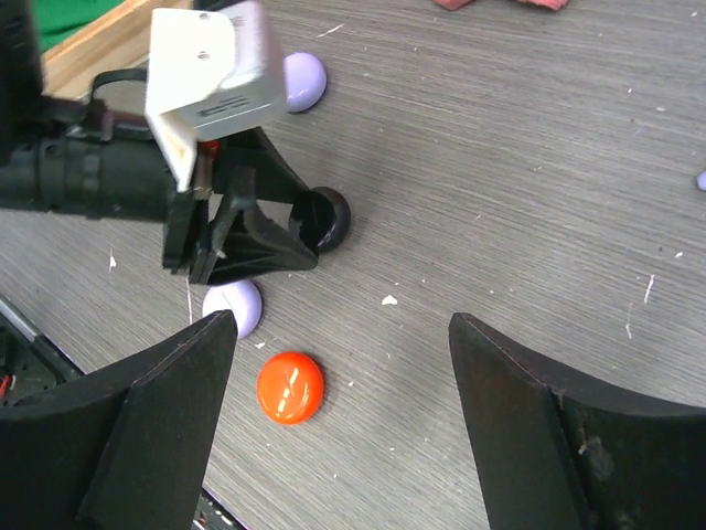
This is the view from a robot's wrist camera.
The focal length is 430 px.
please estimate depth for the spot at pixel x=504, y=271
275 mm.
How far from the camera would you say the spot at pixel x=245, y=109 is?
165 mm.
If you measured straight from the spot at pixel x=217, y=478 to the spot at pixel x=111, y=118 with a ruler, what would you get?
256 mm.
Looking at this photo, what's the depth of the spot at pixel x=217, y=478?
321 mm.
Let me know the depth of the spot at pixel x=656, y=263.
244 mm.
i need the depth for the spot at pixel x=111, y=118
207 mm.
